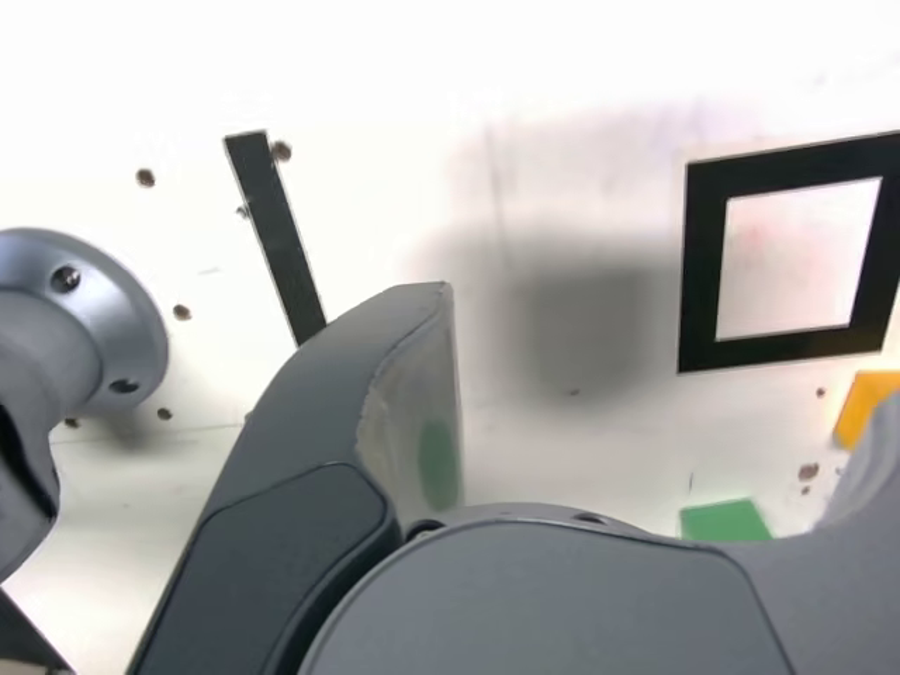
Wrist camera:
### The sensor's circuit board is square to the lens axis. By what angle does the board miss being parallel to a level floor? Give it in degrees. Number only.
30

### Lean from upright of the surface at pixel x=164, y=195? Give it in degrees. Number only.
90

